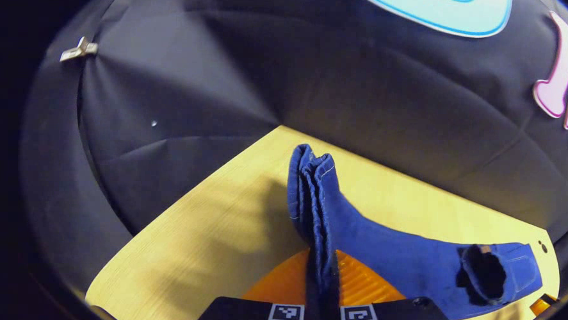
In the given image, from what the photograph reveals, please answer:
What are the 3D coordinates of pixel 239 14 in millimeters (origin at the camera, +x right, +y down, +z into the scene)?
(-106, -316, 299)

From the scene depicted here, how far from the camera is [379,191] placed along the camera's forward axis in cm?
38.8

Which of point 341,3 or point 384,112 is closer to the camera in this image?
point 341,3

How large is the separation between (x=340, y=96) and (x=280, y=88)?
0.433 ft

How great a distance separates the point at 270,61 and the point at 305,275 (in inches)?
15.89

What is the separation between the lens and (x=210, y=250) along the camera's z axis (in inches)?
9.23

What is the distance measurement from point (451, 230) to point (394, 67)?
387mm

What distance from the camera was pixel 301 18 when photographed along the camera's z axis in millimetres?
270

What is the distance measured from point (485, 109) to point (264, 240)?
1.449 feet

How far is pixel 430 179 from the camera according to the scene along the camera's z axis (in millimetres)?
400

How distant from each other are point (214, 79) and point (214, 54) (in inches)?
2.48

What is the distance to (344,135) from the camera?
0.440 m

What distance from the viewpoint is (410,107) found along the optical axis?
0.306 metres

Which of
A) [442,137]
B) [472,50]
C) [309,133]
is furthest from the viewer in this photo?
[309,133]

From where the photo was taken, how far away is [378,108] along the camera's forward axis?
0.343 metres

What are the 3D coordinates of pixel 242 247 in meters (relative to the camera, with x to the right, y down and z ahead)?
(-0.060, 0.130, 0.246)

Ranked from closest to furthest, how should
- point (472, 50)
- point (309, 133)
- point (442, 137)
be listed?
point (472, 50), point (442, 137), point (309, 133)

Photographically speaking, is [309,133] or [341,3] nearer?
[341,3]

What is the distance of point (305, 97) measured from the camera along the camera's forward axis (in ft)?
1.340

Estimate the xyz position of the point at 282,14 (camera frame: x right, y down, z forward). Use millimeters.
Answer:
(-19, -288, 276)

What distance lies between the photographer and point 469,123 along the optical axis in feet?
0.837

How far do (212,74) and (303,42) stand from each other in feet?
0.679

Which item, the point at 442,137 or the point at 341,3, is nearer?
the point at 341,3
